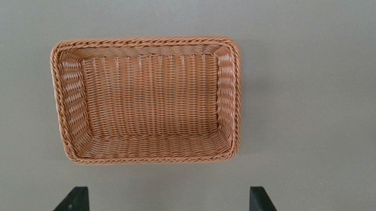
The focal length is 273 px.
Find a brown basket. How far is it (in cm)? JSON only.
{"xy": [146, 40], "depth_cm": 48.3}
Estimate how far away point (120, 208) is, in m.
0.626
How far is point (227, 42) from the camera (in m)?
0.483
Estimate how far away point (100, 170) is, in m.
0.604
